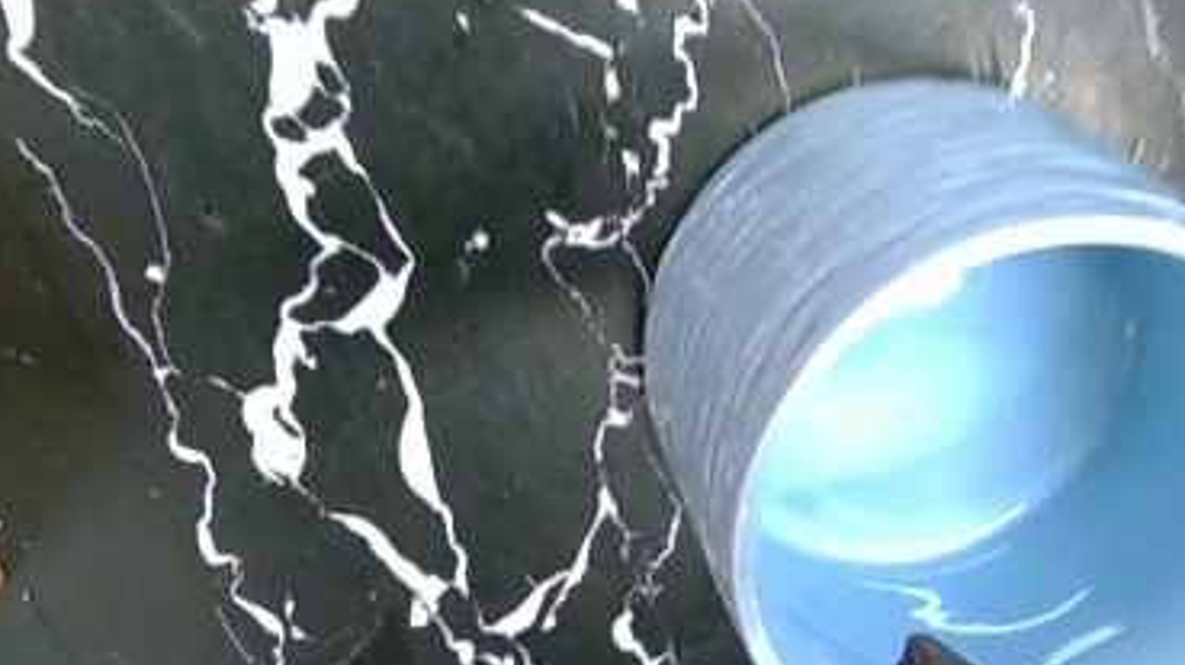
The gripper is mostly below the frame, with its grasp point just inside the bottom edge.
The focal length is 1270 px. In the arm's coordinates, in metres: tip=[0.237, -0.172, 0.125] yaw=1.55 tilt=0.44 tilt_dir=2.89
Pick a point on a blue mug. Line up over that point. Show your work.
Blue mug: at (981, 399)
Going straight down, the gripper lands at: (596, 336)
Offset right in the image ≈ 0.074 m
Offset up in the image ≈ -0.009 m
Image right, in the arm's axes = (cos(yaw), sin(yaw)) = (cos(1.55), sin(1.55)) = (0.021, 1.000)
Image up, in the arm's axes = (-sin(yaw), cos(yaw)) = (-1.000, 0.021)
Move = offset right × image right + offset up × image up = 0.074 × (0.021, 1.000) + (-0.009) × (-1.000, 0.021) = (0.011, 0.074) m
Target = tip + move = (0.237, -0.172) + (0.011, 0.074) = (0.248, -0.098) m
Distance to move = √(0.011² + 0.074²) = 0.075 m
Lined up to begin with (within 0.02 m)? 0.075 ≥ 0.02, so no
